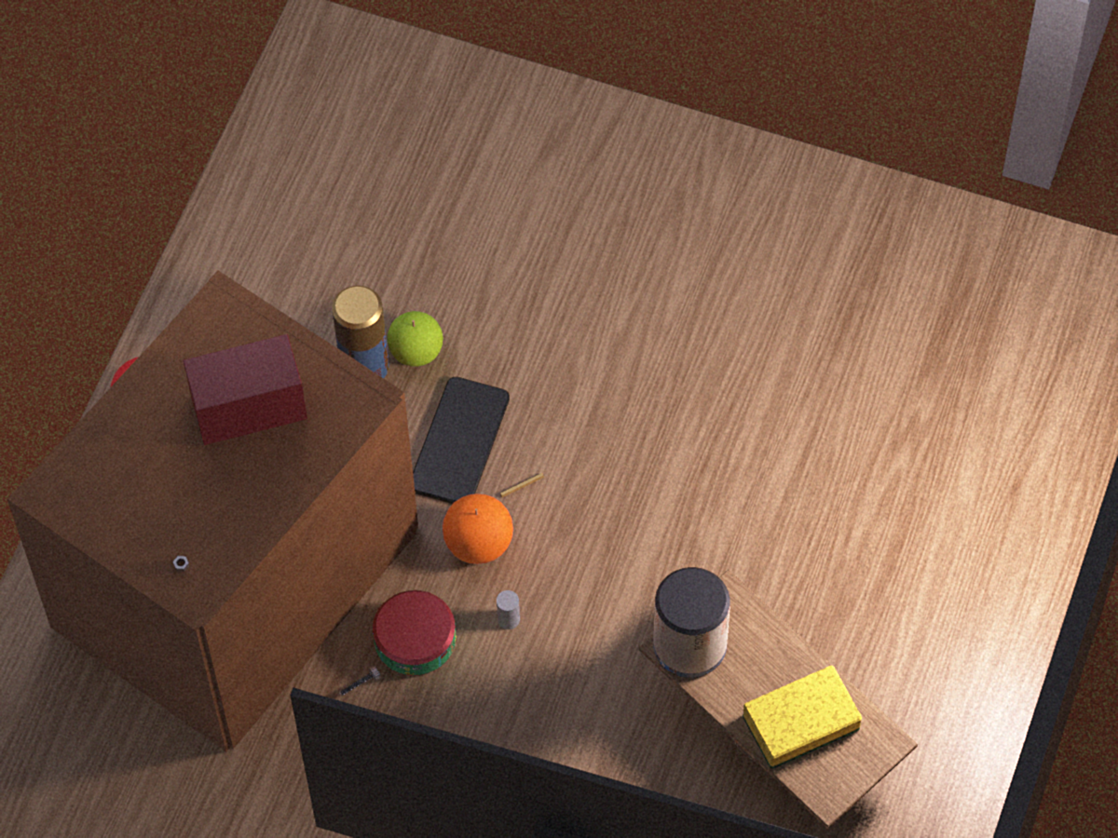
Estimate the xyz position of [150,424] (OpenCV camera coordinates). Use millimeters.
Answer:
(-399, 5, 3284)

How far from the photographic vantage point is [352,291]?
3538 millimetres

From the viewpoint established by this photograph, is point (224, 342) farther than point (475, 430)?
No

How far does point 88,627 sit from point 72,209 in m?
1.503

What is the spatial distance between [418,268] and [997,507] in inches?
27.07

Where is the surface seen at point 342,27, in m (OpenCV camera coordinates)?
(-0.249, -0.450, 3.864)

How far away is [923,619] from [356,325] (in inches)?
26.25

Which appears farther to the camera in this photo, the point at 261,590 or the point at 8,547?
the point at 8,547

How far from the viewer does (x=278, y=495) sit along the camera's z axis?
127.74 inches

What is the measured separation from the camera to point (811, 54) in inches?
193.55

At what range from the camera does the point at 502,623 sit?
137.24 inches

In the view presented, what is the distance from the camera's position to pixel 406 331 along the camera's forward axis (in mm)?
3606

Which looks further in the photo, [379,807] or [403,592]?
[403,592]

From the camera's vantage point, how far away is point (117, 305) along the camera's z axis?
4.723m

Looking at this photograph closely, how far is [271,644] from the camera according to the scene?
11.026ft

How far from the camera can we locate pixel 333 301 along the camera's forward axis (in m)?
3.689

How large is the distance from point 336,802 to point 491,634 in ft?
1.142
